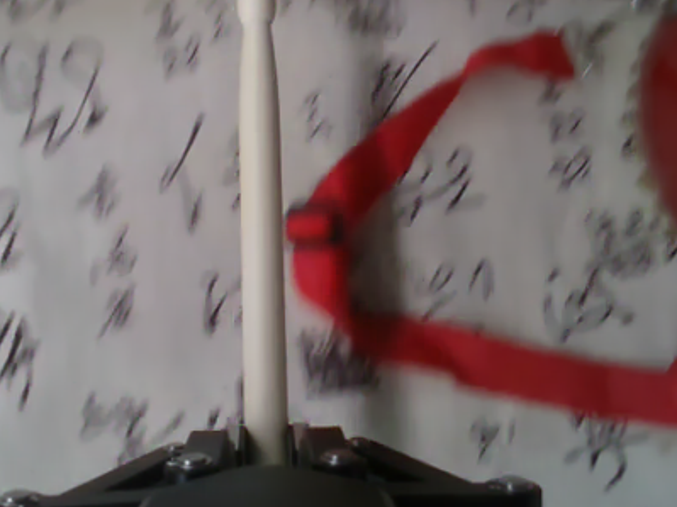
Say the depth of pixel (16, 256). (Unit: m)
About 0.310 m.

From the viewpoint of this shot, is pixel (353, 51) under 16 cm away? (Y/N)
N

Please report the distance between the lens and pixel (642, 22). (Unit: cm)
36.0 cm, roughly.

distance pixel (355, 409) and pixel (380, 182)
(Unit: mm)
About 98 mm.

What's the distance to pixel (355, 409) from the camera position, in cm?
Looks like 32.6 cm.

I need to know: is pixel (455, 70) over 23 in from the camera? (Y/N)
N

